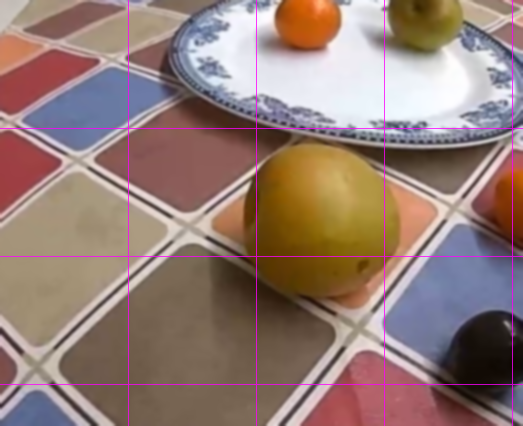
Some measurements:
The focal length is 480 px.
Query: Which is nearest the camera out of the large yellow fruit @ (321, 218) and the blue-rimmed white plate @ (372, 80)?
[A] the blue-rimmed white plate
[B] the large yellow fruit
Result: B
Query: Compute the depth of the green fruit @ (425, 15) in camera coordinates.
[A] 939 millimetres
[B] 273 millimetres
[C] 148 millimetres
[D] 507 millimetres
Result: B
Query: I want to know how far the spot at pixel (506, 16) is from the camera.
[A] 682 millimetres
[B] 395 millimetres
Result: B
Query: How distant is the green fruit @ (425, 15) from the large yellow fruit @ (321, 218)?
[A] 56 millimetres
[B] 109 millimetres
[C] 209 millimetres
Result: C
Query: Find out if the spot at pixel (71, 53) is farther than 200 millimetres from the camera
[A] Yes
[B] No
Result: A
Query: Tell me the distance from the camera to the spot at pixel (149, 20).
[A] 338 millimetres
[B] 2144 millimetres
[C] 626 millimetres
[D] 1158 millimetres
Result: A
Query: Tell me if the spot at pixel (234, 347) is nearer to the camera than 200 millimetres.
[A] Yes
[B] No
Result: A
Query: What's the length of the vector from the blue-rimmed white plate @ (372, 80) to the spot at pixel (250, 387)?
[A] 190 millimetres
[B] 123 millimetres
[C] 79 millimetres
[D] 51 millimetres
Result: A
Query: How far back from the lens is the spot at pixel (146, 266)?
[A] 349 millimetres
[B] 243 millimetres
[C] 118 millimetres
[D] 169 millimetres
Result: D
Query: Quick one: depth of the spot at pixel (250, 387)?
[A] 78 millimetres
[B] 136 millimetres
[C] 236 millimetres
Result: B
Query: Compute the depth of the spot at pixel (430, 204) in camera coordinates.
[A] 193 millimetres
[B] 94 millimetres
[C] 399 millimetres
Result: A
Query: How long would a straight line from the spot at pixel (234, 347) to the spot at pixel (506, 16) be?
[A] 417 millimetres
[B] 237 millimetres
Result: A
